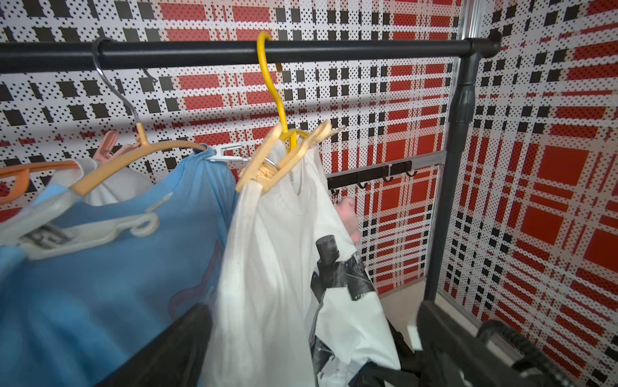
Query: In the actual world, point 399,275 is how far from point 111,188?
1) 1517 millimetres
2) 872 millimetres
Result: 2
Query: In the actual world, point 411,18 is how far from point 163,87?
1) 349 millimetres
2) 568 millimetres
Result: 2
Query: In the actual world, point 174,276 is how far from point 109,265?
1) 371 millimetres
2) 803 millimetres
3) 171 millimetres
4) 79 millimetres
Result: 4
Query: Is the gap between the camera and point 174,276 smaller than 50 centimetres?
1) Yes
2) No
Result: 1
